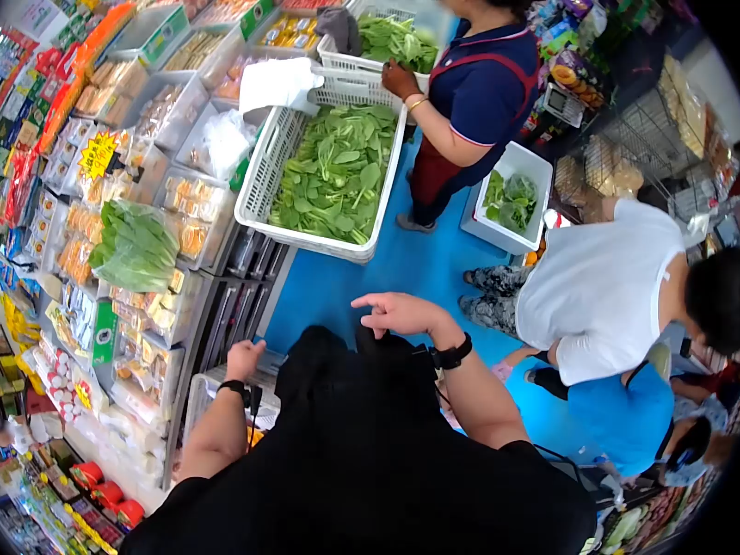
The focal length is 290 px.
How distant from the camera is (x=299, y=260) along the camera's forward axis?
162.2 centimetres

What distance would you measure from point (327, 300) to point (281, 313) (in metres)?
0.293

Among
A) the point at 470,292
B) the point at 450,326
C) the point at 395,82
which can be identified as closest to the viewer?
the point at 450,326

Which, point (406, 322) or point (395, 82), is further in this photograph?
point (395, 82)

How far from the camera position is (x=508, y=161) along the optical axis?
1560 millimetres

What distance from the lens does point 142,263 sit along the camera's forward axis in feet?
2.063

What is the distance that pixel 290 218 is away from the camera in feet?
2.943

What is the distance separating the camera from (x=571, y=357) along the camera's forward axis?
1.775 ft

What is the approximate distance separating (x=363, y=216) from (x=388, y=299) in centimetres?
50.5

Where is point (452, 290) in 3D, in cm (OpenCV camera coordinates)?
(49.5, 7.9, 165.8)

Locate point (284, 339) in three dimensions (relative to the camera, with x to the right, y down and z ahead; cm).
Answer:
(-51.7, 38.5, 166.3)

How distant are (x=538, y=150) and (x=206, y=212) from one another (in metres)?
1.892

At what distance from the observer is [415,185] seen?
1129mm

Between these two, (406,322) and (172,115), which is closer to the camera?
(406,322)

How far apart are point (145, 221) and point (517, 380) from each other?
2120 millimetres

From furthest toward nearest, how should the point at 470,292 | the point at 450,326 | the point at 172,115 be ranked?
1. the point at 470,292
2. the point at 172,115
3. the point at 450,326

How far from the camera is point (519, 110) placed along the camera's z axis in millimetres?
491

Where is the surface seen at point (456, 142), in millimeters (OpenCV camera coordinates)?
(217, -320, 610)

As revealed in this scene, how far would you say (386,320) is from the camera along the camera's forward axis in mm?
487

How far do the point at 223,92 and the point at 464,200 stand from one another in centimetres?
136.8

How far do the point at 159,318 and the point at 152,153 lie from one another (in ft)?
1.816

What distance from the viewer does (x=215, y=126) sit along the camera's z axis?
2.436ft
